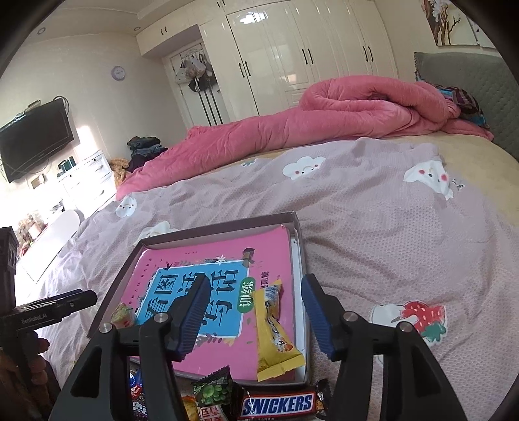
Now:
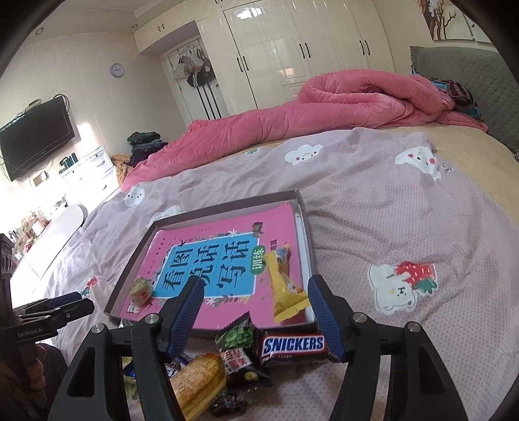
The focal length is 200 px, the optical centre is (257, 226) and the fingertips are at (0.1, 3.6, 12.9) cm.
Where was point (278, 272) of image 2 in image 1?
[265, 320]
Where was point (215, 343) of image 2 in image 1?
[194, 392]
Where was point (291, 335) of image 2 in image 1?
[275, 395]
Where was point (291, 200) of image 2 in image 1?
[287, 223]
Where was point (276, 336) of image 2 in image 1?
[258, 397]
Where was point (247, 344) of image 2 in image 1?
[226, 402]
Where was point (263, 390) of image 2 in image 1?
out of view
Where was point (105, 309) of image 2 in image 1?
[88, 333]
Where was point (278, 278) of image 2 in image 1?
[264, 328]
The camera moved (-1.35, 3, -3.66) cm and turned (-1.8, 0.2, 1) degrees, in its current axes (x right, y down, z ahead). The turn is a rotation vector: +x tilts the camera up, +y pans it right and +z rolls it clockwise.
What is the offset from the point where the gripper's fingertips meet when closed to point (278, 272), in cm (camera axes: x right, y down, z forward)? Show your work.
Match in image 1: (265, 320)
Lens distortion: too large to triangulate
Estimated depth ≈ 19.4 cm
Right of the camera ≈ 2.1 cm
Down from the camera ≈ 4.6 cm
Offset = (right, down, depth) - fingertips = (2.1, 4.6, 19.4) - (0.1, 3.6, 12.9) = (2.0, 1.0, 6.5) cm
Is that point where the fingertips would close? no
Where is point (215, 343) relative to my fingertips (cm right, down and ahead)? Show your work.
Match in image 1: (194, 392)
Lens distortion: too large to triangulate
Estimated depth ≈ 18.9 cm
Right of the camera ≈ -4.6 cm
Down from the camera ≈ 12.9 cm
Offset = (right, down, depth) - fingertips = (-4.6, 12.9, 18.9) - (0.1, 3.6, 12.9) = (-4.7, 9.3, 6.0) cm
Is that point where the fingertips would close? no
